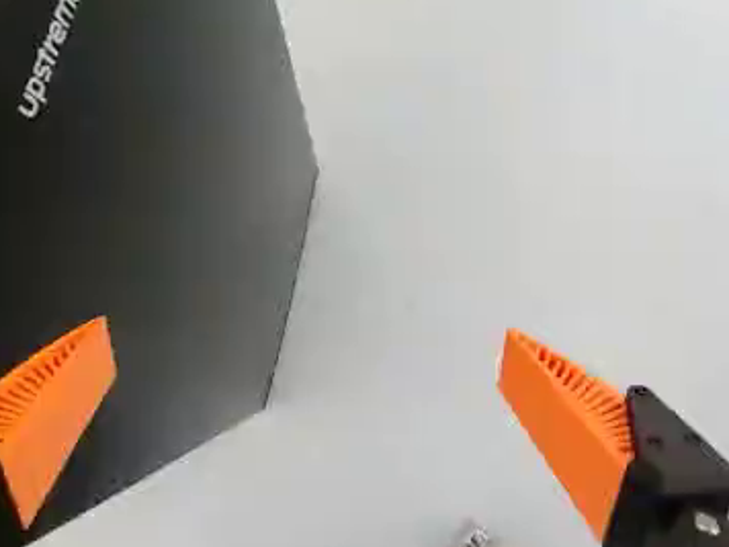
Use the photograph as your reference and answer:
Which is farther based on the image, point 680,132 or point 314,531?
point 680,132

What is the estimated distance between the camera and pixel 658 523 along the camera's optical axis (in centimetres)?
12.3

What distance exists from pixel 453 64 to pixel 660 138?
0.420 metres

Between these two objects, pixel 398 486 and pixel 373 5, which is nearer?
pixel 398 486

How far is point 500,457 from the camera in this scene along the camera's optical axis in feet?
2.888

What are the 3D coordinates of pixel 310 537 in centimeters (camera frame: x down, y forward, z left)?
(43.5, 84.2, 9.3)

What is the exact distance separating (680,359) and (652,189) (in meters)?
0.311

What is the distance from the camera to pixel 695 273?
0.949m

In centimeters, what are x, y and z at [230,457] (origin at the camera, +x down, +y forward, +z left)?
(32.2, 86.6, 23.7)

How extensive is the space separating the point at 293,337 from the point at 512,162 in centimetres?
54.1

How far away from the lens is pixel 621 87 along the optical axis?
1.008m

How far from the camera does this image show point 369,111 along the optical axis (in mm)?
997

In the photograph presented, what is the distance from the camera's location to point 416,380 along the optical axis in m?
0.903

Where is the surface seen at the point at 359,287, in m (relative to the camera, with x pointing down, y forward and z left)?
(0.026, 0.927, 0.012)

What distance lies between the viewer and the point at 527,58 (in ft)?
3.338

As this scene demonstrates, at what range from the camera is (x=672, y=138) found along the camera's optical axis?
3.249ft

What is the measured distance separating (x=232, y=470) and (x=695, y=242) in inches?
36.50

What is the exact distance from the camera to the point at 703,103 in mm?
1003

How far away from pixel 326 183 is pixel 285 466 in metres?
0.525

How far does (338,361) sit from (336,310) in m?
0.092

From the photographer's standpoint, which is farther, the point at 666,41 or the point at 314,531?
the point at 666,41
